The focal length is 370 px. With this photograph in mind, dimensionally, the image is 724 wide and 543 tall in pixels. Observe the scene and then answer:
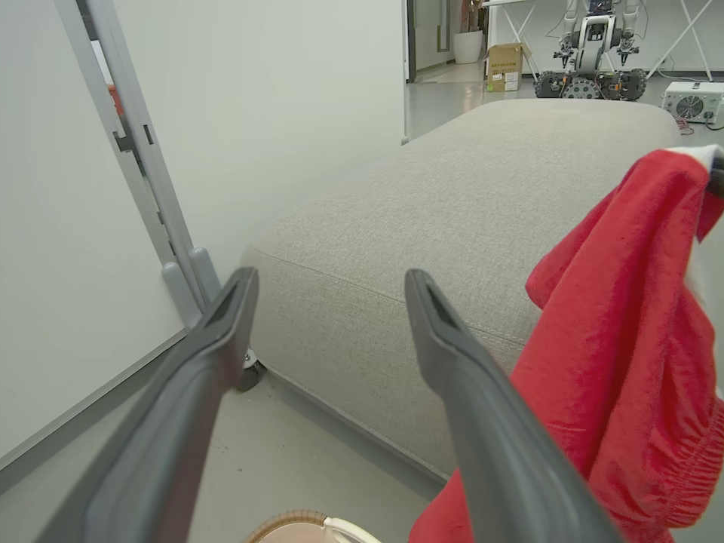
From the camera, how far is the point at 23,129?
1.623ft

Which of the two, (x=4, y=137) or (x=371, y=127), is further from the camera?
(x=371, y=127)

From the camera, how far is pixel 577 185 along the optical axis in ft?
1.89

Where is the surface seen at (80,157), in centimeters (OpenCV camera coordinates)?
(-47.4, -19.6, 56.7)

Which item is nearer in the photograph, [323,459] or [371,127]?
[323,459]

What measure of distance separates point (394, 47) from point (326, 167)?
0.50 meters

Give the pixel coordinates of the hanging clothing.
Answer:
(622, 340)

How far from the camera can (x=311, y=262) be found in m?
0.51

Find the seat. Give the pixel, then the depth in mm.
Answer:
[441,196], 578 mm

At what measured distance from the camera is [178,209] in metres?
0.74

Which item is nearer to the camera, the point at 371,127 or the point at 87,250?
the point at 87,250

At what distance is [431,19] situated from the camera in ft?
12.74

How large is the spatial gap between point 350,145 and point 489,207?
2.446ft

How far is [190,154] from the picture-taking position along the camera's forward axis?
0.73m

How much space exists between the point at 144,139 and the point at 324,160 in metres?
0.53

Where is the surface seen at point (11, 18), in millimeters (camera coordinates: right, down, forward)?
(-497, -365, 453)

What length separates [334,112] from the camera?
107.0 cm

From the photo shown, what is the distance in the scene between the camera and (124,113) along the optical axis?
24.18 inches

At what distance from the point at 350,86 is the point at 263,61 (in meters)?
0.34
